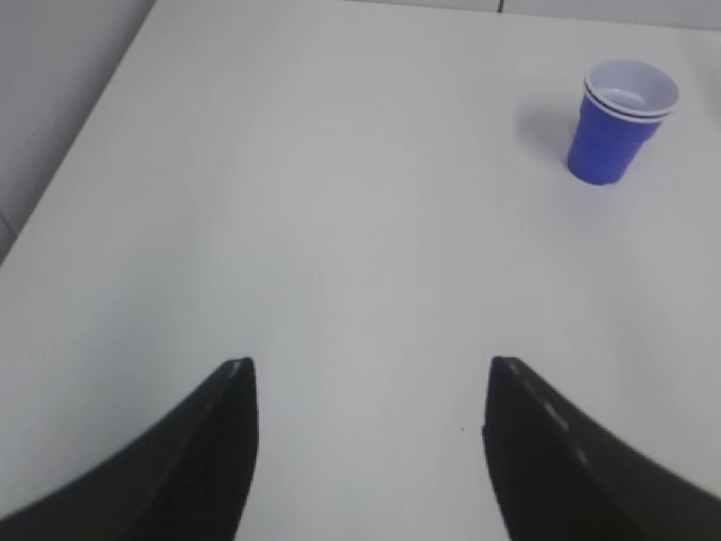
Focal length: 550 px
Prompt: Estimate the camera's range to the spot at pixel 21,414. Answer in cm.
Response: It's about 35.5cm away.

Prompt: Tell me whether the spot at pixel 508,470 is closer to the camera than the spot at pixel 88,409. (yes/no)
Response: yes

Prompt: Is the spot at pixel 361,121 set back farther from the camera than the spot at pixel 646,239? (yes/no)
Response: yes

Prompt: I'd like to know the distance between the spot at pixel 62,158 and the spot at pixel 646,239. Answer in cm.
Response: I'd say 52.2cm.

